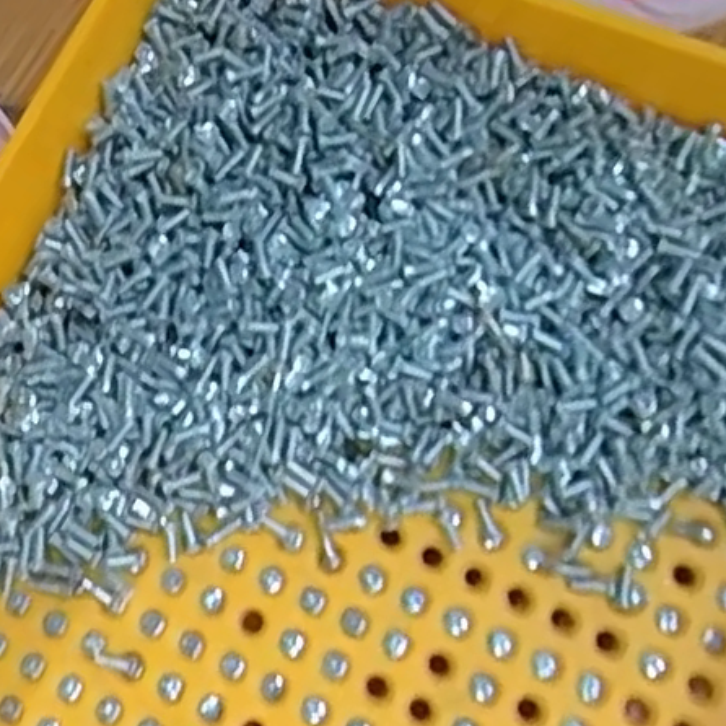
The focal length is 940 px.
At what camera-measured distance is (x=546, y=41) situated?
150mm

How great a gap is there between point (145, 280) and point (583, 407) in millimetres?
72

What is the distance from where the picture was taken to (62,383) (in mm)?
147

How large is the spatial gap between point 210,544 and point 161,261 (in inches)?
1.80

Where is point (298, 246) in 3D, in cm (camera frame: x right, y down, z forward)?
(-1.0, -1.9, 14.9)

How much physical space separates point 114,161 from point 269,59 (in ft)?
0.102

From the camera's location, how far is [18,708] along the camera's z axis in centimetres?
14.5

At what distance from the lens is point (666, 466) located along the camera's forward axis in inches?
5.90

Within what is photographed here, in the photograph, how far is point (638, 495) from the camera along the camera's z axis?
0.151 metres

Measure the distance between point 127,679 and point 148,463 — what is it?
0.033 meters

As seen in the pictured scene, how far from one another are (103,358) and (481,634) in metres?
0.072

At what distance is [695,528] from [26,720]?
107 millimetres

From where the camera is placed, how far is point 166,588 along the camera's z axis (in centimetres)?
14.9

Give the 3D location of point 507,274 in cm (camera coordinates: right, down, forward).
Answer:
(2.2, -1.4, 14.9)

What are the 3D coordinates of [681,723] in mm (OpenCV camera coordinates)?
(46, 52, 146)

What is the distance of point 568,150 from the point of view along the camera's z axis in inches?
6.04

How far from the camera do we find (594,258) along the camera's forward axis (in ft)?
0.492

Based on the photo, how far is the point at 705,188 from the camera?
156mm
